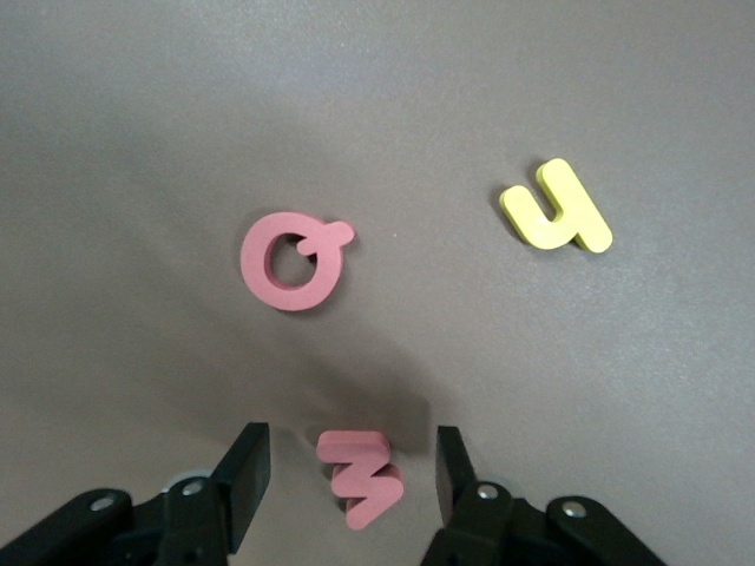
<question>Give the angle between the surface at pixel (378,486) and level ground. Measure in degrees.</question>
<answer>2°</answer>
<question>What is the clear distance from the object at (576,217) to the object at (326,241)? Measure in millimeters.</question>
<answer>47 mm</answer>
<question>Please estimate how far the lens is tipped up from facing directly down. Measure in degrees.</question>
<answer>8°</answer>
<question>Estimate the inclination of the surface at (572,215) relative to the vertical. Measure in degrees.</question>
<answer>89°</answer>
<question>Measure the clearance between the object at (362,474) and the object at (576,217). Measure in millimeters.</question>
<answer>82 mm</answer>
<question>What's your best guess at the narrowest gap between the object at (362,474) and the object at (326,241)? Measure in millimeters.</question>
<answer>45 mm</answer>
